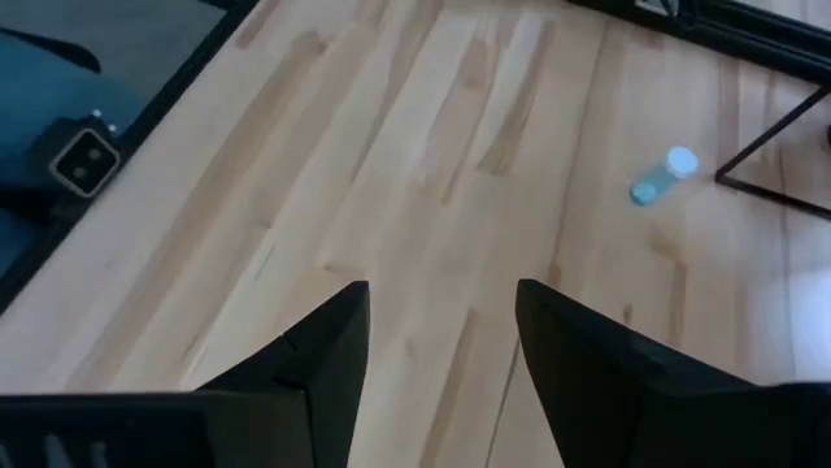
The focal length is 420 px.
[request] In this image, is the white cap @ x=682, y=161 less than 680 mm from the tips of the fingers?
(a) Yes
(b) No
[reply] (a) Yes
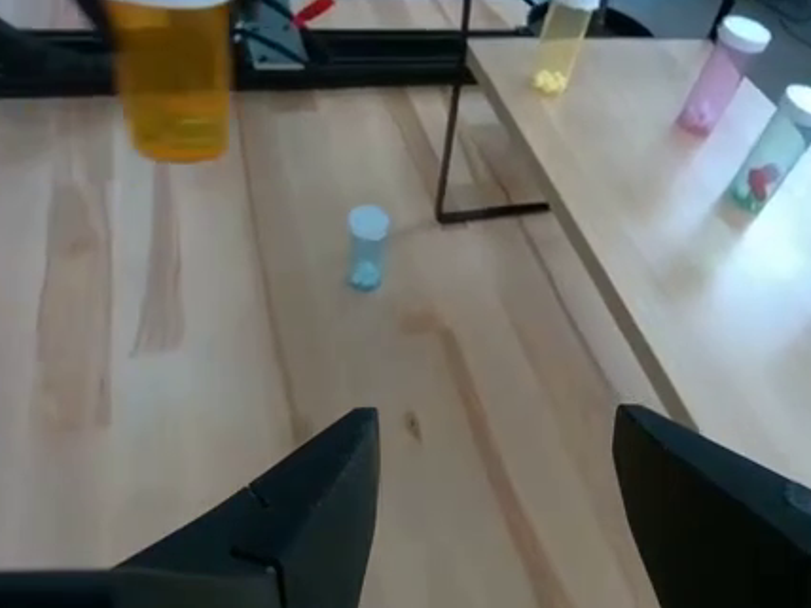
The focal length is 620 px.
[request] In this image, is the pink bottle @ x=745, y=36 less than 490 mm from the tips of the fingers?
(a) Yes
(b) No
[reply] (a) Yes
